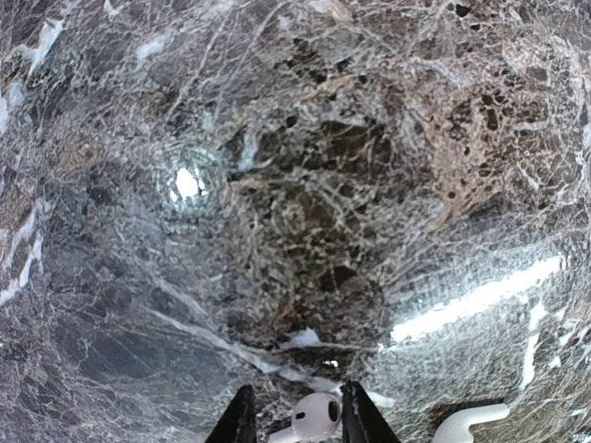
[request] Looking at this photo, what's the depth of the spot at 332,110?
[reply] Roughly 8.2 centimetres.
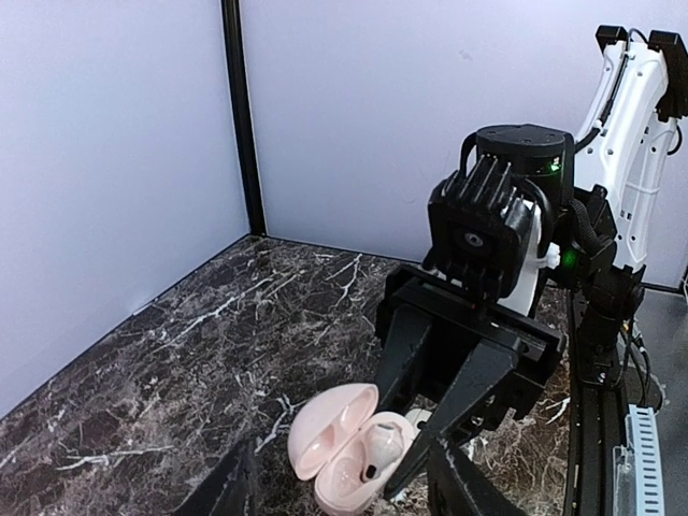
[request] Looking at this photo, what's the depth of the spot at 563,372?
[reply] Roughly 41.8 centimetres.
